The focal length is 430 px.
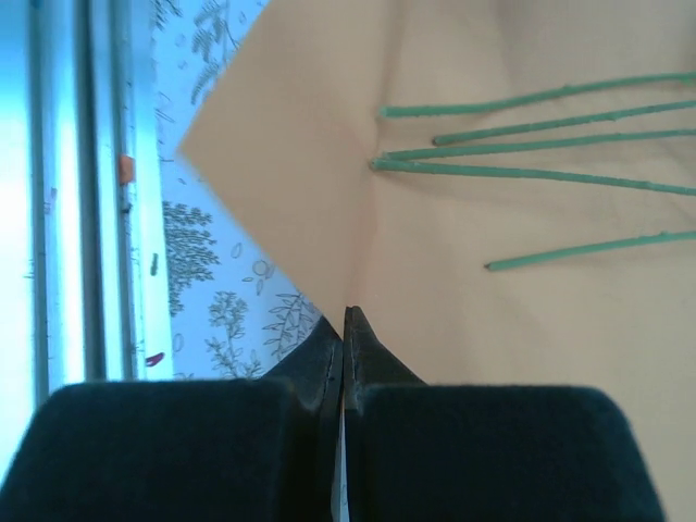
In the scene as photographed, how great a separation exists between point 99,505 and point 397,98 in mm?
255

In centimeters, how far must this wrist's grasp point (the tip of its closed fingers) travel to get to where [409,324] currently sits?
8.9

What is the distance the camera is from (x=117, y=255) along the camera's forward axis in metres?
0.195

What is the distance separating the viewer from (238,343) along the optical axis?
20.5cm

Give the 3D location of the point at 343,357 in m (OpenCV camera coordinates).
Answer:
(-0.002, 0.022, 0.098)

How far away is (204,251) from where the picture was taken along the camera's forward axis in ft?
0.675

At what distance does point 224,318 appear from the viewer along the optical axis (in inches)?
8.05

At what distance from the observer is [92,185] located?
19.5 cm

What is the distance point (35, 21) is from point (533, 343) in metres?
0.313

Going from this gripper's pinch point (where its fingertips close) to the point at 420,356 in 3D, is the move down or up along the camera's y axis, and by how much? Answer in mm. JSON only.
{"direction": "down", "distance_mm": 33}

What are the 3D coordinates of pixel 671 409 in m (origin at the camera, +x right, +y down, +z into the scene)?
(0.226, 0.105, 0.297)

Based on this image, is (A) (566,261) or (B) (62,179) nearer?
(B) (62,179)

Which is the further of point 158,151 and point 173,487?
point 158,151

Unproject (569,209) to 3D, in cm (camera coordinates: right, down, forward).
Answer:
(15.1, -3.4, 29.3)

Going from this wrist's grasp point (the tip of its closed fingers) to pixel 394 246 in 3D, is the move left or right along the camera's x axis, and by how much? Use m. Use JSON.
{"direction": "right", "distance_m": 0.026}

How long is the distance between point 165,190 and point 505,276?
199 mm

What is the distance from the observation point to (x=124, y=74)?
20.8 cm

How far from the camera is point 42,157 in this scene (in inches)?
7.43

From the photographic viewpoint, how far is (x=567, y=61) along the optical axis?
0.312 metres

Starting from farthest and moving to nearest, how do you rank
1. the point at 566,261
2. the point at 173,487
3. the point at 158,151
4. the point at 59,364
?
the point at 566,261, the point at 158,151, the point at 59,364, the point at 173,487

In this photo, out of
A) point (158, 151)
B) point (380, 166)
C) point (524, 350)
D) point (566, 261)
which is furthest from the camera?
point (566, 261)

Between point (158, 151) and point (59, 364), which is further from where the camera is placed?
point (158, 151)

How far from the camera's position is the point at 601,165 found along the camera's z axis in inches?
12.17

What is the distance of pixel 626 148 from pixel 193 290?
1.057 ft

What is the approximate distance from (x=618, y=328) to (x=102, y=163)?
329 millimetres

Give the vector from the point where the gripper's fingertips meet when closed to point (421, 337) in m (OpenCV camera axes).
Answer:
(0.040, 0.023, 0.082)

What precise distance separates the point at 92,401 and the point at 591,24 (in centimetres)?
40.9
